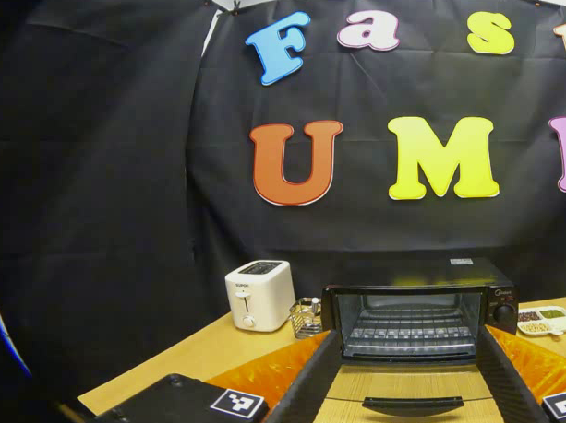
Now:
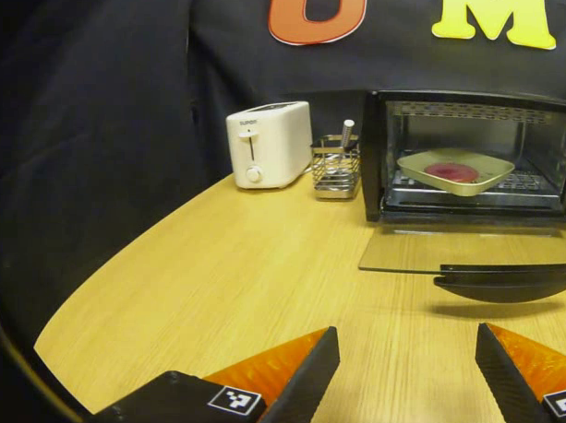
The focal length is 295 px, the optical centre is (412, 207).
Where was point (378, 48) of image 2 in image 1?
[345, 210]
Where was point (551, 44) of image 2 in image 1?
[495, 191]
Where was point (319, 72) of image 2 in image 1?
[298, 231]
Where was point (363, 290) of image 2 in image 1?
[325, 414]
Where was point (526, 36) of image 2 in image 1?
[472, 187]
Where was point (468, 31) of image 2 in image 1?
[420, 191]
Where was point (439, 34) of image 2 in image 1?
[395, 197]
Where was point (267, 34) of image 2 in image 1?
[253, 190]
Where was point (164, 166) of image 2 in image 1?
[171, 291]
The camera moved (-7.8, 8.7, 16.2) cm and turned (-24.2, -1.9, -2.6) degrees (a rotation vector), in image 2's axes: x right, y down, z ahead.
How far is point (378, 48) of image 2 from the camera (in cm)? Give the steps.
Match in image 1: (345, 210)
Lens distortion: too large to triangulate
Estimated depth ~ 60.7 cm
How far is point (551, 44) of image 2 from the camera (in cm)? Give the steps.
Match in image 1: (495, 191)
Lens distortion: too large to triangulate
Estimated depth ~ 59.4 cm
